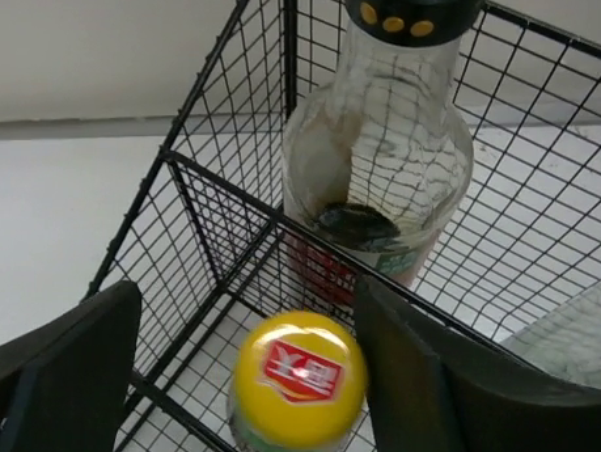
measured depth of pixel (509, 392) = 0.070 m
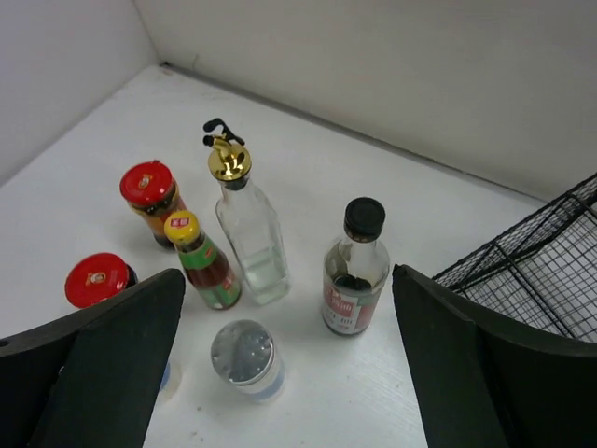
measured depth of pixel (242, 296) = 0.511 m
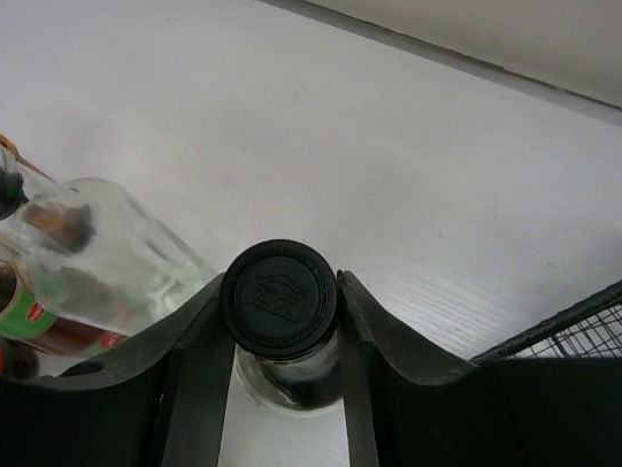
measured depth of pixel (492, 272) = 0.361 m
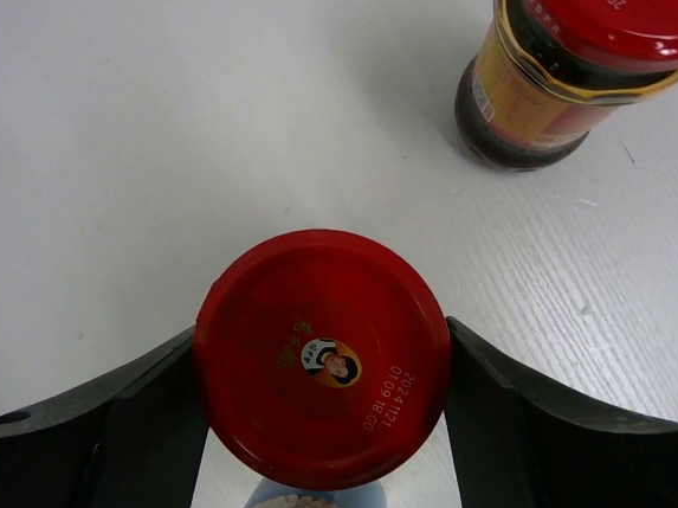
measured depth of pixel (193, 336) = 0.121 m
